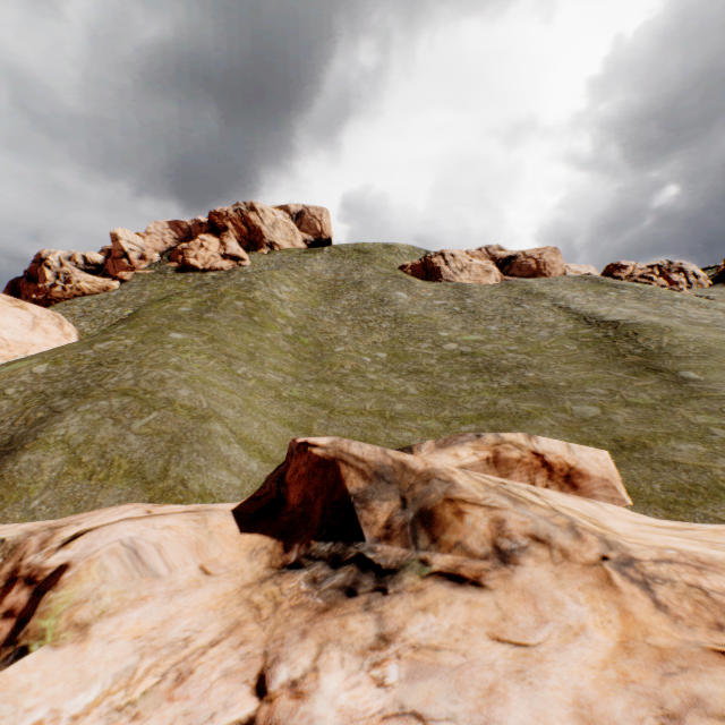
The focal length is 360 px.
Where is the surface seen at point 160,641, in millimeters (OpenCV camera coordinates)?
(-3336, 4607, 5980)

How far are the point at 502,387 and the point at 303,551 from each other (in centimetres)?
1622

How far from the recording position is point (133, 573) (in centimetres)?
718

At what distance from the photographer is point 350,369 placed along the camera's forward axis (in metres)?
25.5

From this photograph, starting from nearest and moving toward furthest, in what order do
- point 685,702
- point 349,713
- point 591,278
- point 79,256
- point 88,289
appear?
1. point 685,702
2. point 349,713
3. point 591,278
4. point 88,289
5. point 79,256

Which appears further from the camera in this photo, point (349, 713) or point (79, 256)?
point (79, 256)

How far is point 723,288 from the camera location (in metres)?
46.4

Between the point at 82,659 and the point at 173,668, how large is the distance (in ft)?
4.58

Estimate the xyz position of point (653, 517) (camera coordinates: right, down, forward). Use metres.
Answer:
(8.49, 4.52, 10.59)

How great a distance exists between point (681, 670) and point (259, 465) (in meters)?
12.1

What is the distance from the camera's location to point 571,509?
8.66 m

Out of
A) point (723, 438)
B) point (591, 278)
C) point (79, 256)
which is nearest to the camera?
point (723, 438)

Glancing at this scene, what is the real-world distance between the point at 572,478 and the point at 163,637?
435 inches

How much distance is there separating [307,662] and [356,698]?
109 cm

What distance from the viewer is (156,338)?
23078mm

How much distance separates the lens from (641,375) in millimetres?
19453

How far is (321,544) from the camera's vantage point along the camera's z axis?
27.6ft

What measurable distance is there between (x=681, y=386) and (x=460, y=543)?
17.3 metres

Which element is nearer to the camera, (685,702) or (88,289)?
(685,702)

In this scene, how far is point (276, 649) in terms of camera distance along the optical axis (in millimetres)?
5445

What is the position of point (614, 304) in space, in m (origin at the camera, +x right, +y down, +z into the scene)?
(24.47, -5.66, 35.19)

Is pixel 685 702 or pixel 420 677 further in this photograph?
pixel 420 677

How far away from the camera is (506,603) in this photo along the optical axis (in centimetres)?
560
